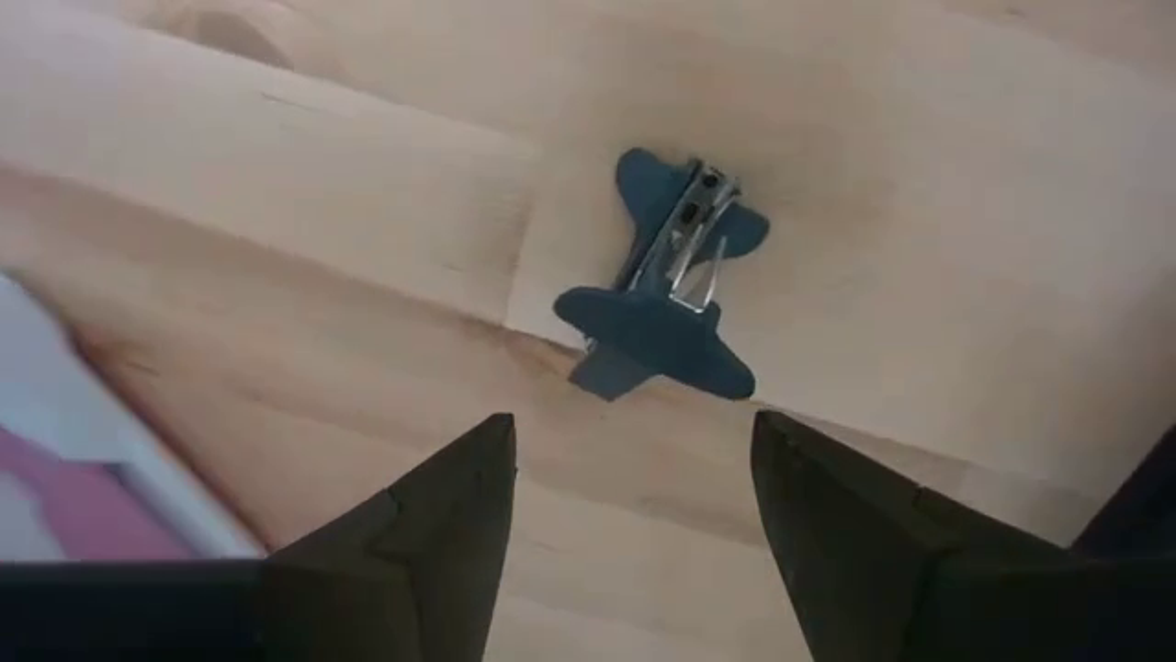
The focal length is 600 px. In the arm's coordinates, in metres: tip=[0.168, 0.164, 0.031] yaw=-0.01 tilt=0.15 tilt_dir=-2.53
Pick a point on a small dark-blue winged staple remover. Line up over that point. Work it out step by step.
Small dark-blue winged staple remover: pixel (656, 293)
Where the gripper would land: (647, 342)
Gap right in the picture ~ 0.002 m
Gap up in the picture ~ 0.012 m
Picture right, in the arm's axes = (cos(yaw), sin(yaw)) = (cos(-0.01), sin(-0.01)) = (1.000, -0.010)
Picture up, in the arm's axes = (-sin(yaw), cos(yaw)) = (0.010, 1.000)
Move = gap right * picture right + gap up * picture up = 0.002 * (1.000, -0.010) + 0.012 * (0.010, 1.000) = (0.002, 0.012) m
New position = tip + move = (0.168, 0.164) + (0.002, 0.012) = (0.170, 0.176) m
Distance to move = sqrt(0.002**2 + 0.012**2) = 0.012 m
Lined up to begin with (within 0.02 m)? 0.012 < 0.02, so yes
